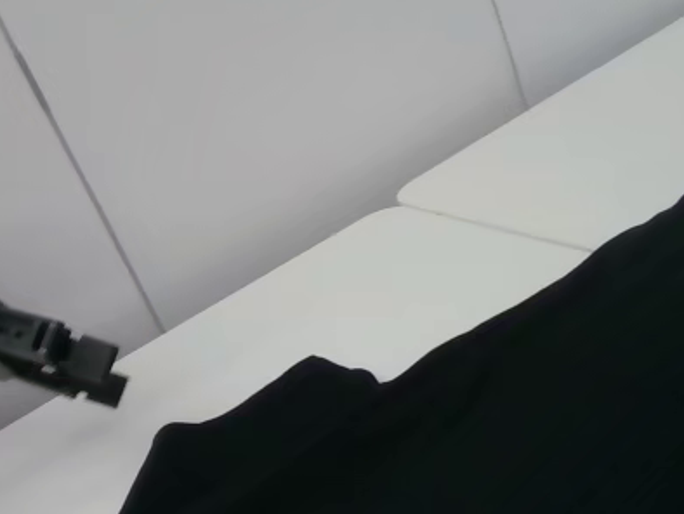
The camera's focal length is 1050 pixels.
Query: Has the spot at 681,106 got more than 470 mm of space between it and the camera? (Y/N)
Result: Y
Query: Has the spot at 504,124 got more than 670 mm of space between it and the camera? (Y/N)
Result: Y
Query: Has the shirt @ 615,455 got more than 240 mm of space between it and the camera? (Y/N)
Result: Y
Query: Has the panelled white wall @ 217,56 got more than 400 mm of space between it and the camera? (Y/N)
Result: Y
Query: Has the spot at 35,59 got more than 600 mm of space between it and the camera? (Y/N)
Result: Y
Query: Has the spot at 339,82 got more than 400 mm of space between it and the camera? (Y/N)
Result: Y
